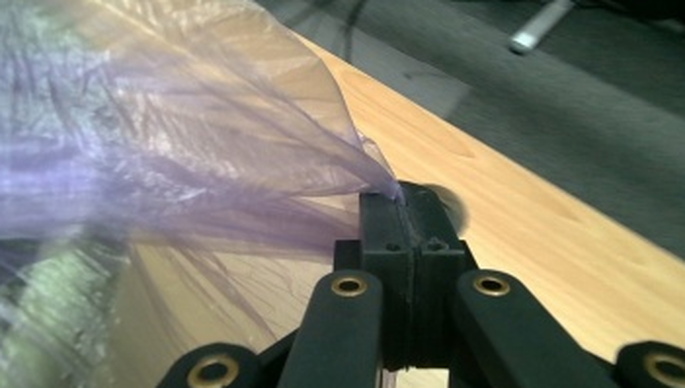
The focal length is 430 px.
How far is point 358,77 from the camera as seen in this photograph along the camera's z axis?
37.7 centimetres

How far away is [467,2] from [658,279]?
1.55 metres

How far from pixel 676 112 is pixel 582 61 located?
337 mm

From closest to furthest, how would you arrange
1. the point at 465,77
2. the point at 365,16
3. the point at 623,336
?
the point at 623,336
the point at 465,77
the point at 365,16

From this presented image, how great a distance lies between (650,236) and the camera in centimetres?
107.5

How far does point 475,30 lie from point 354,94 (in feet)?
4.35

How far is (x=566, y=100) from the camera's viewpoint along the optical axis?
4.365 ft

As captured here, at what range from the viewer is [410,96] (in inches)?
51.09

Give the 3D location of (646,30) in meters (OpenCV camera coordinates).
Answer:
(1.182, -0.636, 1.575)

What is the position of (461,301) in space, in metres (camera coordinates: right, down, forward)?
(0.019, 0.017, 0.067)

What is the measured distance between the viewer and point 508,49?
1.45 m

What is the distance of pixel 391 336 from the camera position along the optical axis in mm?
80

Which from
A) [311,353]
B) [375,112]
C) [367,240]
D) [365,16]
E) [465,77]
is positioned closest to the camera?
[311,353]

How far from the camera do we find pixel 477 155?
1.112 ft

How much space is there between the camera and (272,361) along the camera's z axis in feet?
0.21

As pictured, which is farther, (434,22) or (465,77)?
(434,22)

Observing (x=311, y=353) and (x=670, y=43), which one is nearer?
(x=311, y=353)

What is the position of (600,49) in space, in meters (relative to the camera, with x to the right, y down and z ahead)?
(0.936, -0.525, 1.485)

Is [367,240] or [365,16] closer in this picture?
[367,240]

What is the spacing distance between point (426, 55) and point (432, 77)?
0.11 m

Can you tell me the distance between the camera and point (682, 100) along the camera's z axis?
1.36m

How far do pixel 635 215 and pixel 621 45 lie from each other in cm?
76.6
